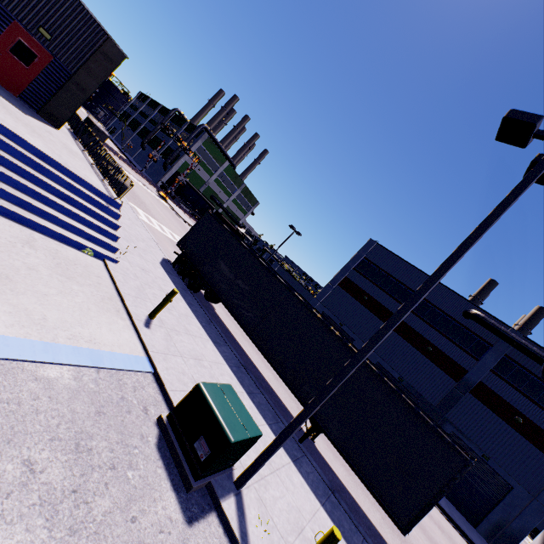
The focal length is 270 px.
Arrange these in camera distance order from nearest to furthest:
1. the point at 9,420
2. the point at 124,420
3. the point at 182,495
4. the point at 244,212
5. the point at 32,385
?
1. the point at 9,420
2. the point at 32,385
3. the point at 182,495
4. the point at 124,420
5. the point at 244,212

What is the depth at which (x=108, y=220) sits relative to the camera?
33.8 feet

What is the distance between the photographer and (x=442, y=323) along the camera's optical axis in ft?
89.7

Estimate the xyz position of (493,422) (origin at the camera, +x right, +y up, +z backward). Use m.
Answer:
(18.71, -12.75, -22.98)

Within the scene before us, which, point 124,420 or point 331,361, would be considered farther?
point 331,361

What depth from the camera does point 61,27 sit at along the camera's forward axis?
11.9 metres

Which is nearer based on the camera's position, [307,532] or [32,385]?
[32,385]

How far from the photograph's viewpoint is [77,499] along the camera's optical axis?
11.5 feet

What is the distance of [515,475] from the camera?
840 inches

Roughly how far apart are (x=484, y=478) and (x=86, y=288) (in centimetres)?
3145

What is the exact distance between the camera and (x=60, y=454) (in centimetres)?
377

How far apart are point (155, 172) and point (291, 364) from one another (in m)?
59.9

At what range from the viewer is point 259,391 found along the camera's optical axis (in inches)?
413

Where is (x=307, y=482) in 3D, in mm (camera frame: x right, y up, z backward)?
(1013, -6042, -7812)

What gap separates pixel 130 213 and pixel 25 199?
34.6 ft

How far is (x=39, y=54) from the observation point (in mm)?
12023

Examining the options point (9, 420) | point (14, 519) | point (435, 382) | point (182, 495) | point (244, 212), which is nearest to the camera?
point (14, 519)

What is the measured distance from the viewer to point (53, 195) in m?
8.75

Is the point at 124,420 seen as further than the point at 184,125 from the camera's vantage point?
No

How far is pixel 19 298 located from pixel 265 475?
665cm

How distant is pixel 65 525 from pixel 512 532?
102 feet

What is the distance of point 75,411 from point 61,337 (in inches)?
65.1

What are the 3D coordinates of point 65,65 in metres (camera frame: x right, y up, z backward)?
(-9.59, 9.59, -12.60)
